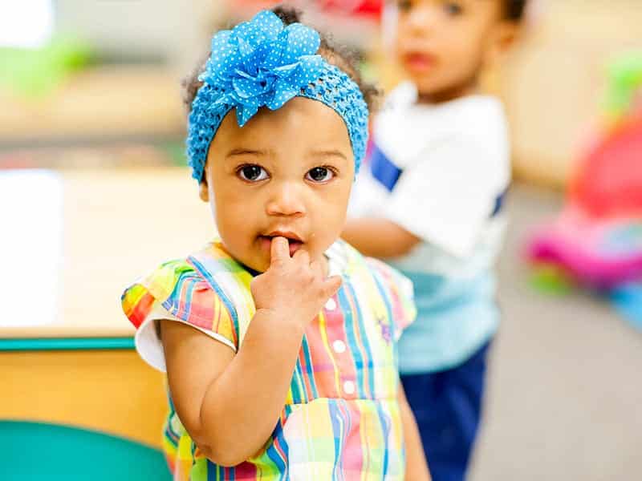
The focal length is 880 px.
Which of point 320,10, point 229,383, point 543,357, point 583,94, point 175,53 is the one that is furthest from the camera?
point 175,53

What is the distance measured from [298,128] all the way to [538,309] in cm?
198

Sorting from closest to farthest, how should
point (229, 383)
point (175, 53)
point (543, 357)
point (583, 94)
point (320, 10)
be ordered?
point (229, 383) → point (320, 10) → point (543, 357) → point (583, 94) → point (175, 53)

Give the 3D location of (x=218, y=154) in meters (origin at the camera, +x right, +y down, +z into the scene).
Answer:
(-0.09, -0.07, 0.75)

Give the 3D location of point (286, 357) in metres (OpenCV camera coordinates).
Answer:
(-0.03, 0.09, 0.69)

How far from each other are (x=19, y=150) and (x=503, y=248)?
2.01m

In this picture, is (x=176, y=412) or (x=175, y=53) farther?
(x=175, y=53)

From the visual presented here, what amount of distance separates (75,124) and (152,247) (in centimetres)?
290

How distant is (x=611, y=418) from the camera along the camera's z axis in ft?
6.66

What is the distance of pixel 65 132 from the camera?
3.85 metres

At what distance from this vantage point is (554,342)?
238 cm

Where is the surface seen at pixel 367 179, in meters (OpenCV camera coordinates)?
(0.07, -0.09, 1.28)

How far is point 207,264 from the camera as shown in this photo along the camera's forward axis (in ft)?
2.55

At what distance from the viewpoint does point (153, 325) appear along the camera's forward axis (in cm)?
77

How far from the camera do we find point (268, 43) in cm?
70

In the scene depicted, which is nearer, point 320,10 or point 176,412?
point 176,412

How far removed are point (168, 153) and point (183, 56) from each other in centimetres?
82

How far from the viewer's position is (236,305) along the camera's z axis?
75 centimetres

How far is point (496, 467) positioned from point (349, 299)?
1133 millimetres

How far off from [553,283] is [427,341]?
5.18 ft

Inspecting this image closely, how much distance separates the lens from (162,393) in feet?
3.27

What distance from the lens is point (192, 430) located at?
708mm

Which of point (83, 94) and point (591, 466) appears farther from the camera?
point (83, 94)
